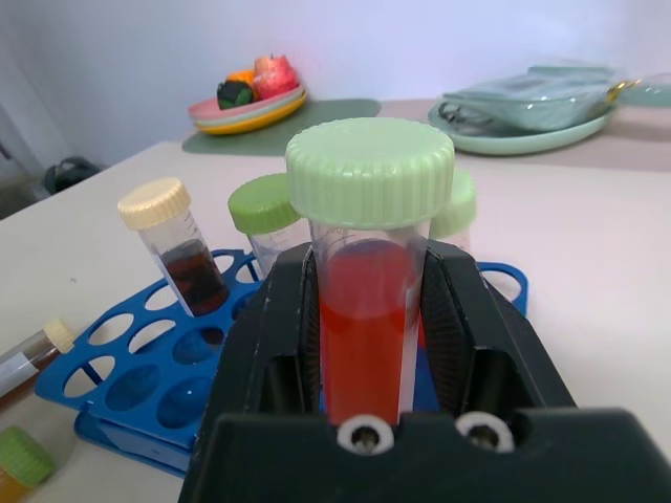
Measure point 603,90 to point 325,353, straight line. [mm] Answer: Roughly 395 millimeters.
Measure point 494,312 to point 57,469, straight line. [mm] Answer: Roughly 256 millimeters.
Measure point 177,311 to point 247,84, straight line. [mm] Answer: Roughly 544 millimeters.
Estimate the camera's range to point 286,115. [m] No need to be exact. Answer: Roughly 0.71 meters.
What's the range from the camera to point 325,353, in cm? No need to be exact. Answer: Roughly 11 centimeters.
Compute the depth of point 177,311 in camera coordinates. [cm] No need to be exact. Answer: Roughly 24 centimeters.
